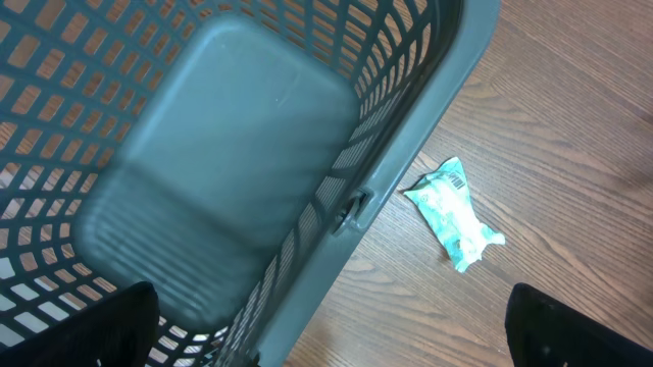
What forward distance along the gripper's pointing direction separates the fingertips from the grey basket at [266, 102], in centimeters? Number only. 35.0
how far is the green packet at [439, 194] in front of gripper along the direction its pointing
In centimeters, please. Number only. 31.8
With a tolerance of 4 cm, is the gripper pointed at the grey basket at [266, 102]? No
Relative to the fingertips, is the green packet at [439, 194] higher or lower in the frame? Higher
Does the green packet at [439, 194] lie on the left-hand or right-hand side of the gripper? right
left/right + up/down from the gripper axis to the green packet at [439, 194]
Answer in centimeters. 14.7 to the right; 13.2 down
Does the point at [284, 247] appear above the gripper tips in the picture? Yes
